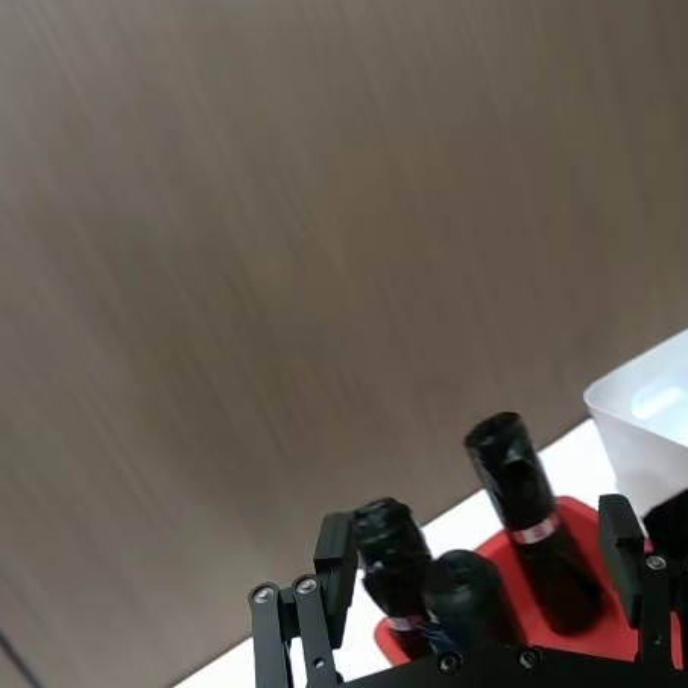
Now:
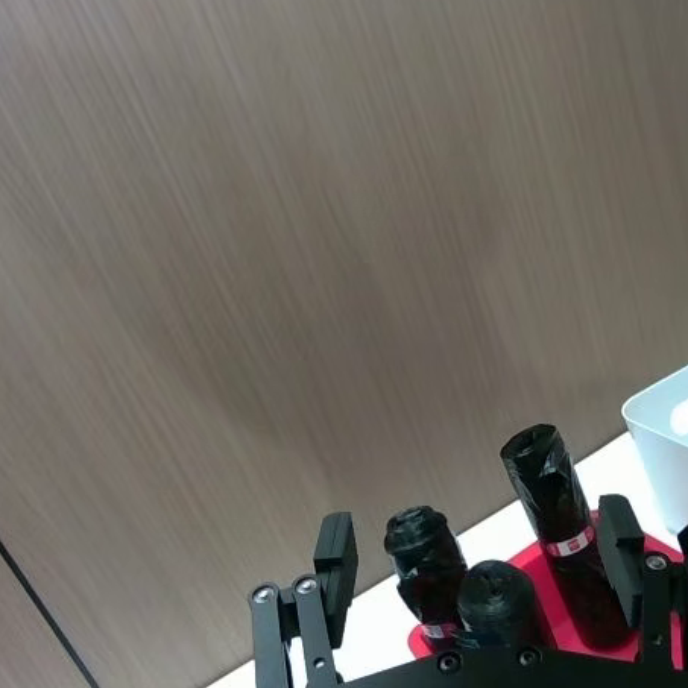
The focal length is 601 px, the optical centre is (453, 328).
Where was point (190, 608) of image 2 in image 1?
[146, 610]
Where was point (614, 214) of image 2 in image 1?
[574, 201]
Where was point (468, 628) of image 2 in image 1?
[435, 619]
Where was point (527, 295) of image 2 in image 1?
[489, 282]
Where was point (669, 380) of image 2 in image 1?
[629, 365]
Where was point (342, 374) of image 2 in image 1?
[301, 365]
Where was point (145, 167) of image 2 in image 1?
[87, 151]
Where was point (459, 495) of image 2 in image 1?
[423, 485]
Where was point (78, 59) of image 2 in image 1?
[8, 33]
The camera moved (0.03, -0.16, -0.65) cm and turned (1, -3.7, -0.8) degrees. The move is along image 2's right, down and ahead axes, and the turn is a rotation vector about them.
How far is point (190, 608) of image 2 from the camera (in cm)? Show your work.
Same point in image 1: (146, 610)
Lens distortion: small
With the camera's turn undone = (146, 610) rotated by (-1, 3.7, 0.8) degrees = (187, 610)
Disparity in x = 187 - 190 = -3 px, too small to triangulate
Depth by eye ≈ 51.2 cm
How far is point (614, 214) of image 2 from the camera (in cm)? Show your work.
Same point in image 1: (574, 201)
Lens distortion: small
With the camera's turn undone = (574, 201) rotated by (-1, 3.7, 0.8) degrees = (616, 212)
Disparity in x = 616 - 614 = 2 px, too small to triangulate
Depth by eye ≈ 65.1 cm
